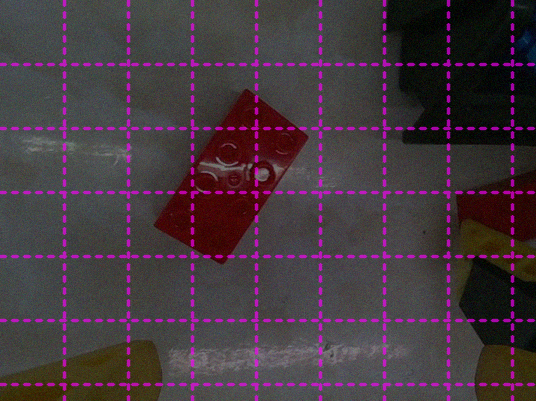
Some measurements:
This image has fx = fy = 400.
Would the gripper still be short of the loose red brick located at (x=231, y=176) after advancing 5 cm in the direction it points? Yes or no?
Yes.
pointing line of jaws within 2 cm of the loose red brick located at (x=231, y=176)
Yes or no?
No.
